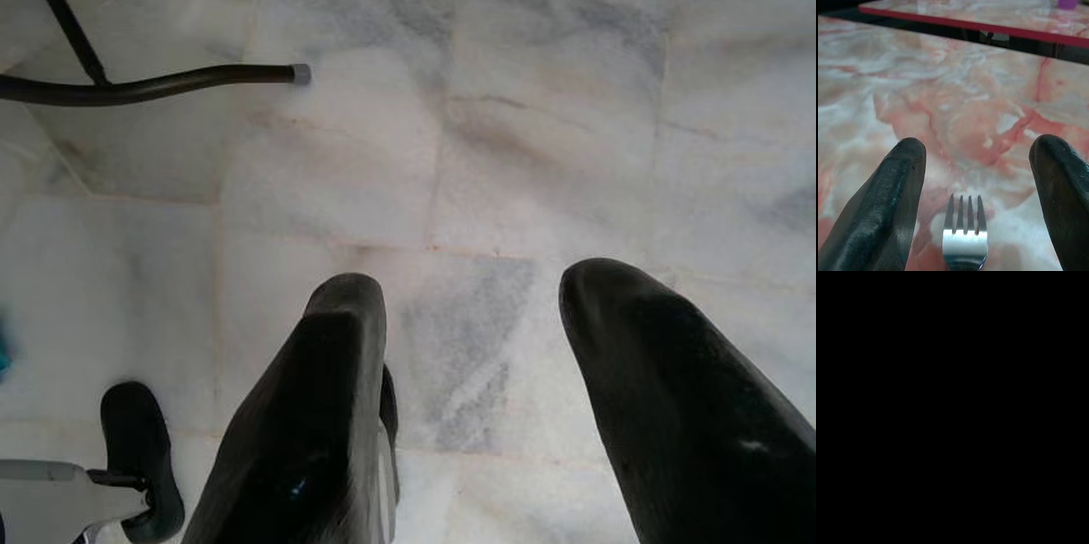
depth from camera for the surface at (x=1044, y=130)
Answer in cm. No need to be exact. Answer in JSON.
=> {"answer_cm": 22}
What depth does the camera see the fork at (x=966, y=233) at (cm)? No need to be exact. Answer in JSON.
=> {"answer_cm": 13}
Give me the depth of the surface at (x=987, y=27). Answer in cm. No need to be exact. Answer in JSON.
=> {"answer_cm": 58}
Looking at this photo, is the surface at (x=986, y=133) or the surface at (x=890, y=49) farther from where the picture was taken? Answer in JSON.
=> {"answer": "surface at (x=890, y=49)"}
How far is the surface at (x=890, y=49) to the fork at (x=966, y=233) (cm)? No need to be exact. Answer in JSON.
=> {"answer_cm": 36}
The surface at (x=1051, y=144) is how far from the camera (cm)? No need to be exact. Answer in JSON.
=> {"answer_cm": 9}
Tell me how far into the scene the surface at (x=836, y=70) sits, measured from the camera. Answer in cm. No need to be exact. Answer in JSON.
=> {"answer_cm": 34}
From the camera, how far is the surface at (x=1066, y=28) (cm)? No need to be exact. Answer in JSON.
=> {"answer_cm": 52}
